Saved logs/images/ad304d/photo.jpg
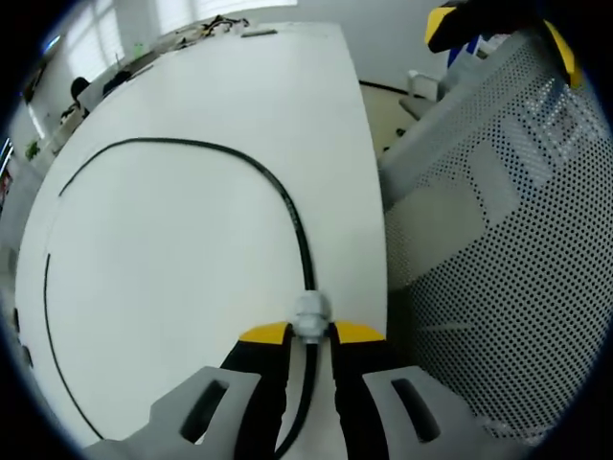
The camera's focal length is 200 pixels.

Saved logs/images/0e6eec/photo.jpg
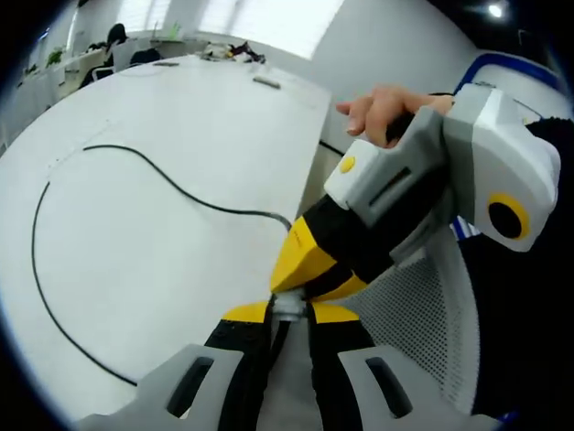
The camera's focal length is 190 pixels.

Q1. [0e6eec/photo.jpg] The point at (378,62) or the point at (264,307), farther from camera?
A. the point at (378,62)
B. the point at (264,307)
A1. A

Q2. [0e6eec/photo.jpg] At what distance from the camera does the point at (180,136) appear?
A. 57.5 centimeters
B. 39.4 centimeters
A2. B

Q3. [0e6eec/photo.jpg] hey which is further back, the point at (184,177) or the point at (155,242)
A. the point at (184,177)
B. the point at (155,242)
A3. A

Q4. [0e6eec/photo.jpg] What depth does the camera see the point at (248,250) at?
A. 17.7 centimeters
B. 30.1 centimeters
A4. B

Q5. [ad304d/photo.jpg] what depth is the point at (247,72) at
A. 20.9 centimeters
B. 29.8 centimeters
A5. B

